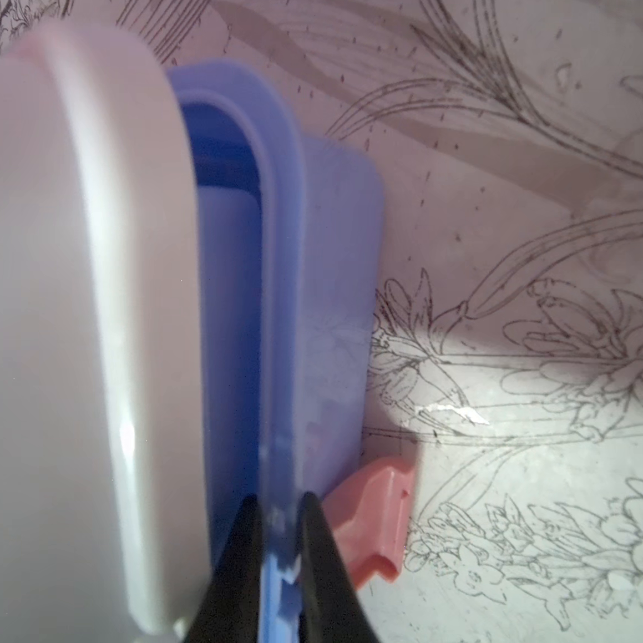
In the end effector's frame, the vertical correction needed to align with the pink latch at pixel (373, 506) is 2.7 cm down.
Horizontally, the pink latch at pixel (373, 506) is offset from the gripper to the right.
